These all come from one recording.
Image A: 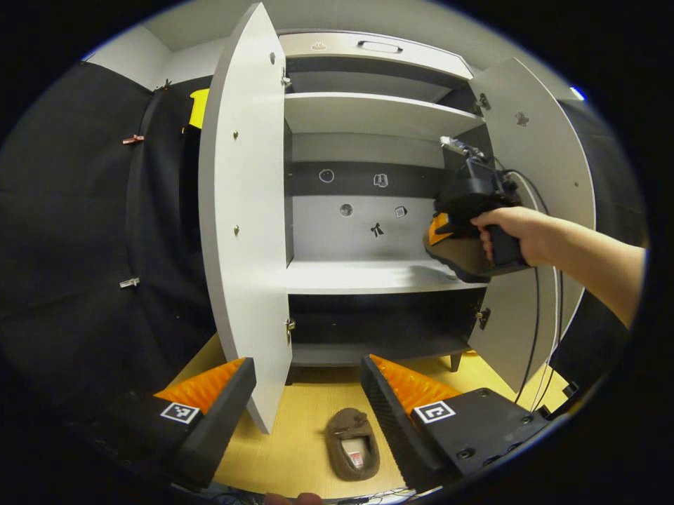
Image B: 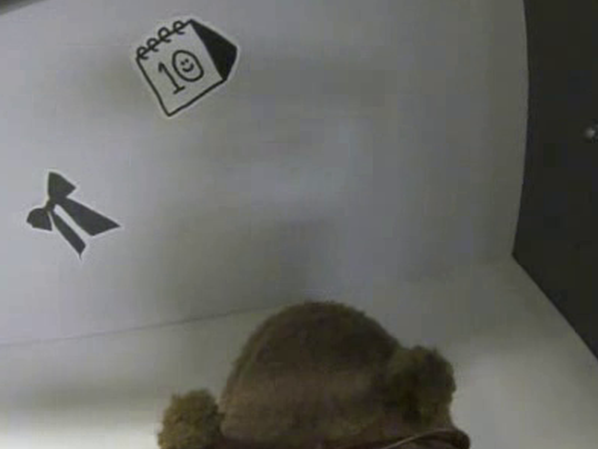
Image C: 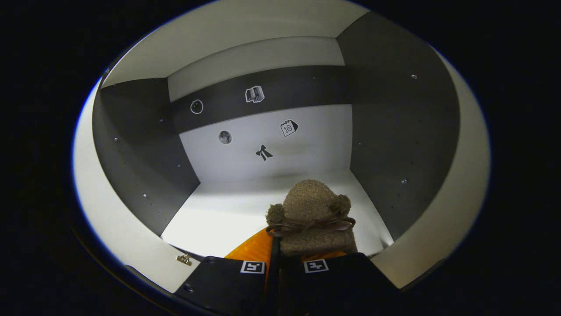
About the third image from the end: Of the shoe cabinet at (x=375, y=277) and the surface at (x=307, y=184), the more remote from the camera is the surface at (x=307, y=184).
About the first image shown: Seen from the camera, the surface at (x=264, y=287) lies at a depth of 26.6 centimeters.
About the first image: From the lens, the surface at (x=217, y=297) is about 15.2 centimeters away.
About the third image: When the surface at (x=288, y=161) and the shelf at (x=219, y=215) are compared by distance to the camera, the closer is the shelf at (x=219, y=215).
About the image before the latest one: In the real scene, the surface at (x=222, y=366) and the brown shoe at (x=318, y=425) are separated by 13.3 centimeters, point to point.
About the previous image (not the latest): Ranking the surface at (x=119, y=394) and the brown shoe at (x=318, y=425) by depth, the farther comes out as the surface at (x=119, y=394).
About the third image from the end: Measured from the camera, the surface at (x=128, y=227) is 57.9 centimeters away.
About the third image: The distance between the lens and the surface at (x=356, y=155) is 32.5 centimeters.
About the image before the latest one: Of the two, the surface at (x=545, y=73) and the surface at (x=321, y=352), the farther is the surface at (x=545, y=73).
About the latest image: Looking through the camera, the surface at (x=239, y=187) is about 39.0 centimeters away.
